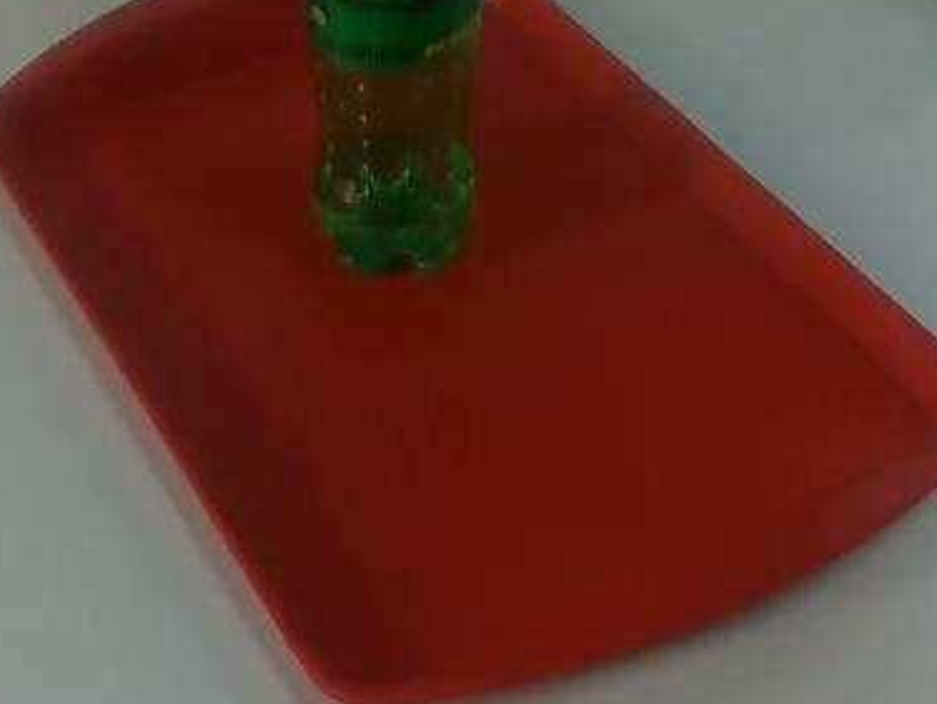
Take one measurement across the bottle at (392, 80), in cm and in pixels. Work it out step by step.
Physical size ≈ 5.3 cm
Edge pixels: (316, 80), (472, 80)
Size in the image = 472 − 316 = 156 px
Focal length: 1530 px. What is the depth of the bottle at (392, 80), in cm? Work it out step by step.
Depth = focal length × physical size / size in the image = 1530 × 5.3 / 156 = 52.0 cm
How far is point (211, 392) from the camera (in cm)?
54.6
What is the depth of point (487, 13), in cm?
69.2
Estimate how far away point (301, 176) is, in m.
0.62
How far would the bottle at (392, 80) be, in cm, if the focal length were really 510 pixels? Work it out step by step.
Depth = focal length × physical size / size in the image = 510 × 5.3 / 156 = 17.3 cm
